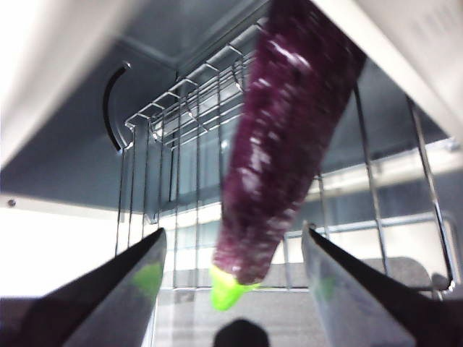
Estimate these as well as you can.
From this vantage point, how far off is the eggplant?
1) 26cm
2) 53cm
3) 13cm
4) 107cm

3

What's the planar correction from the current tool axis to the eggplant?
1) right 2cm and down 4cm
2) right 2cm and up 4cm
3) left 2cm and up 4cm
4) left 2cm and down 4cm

2

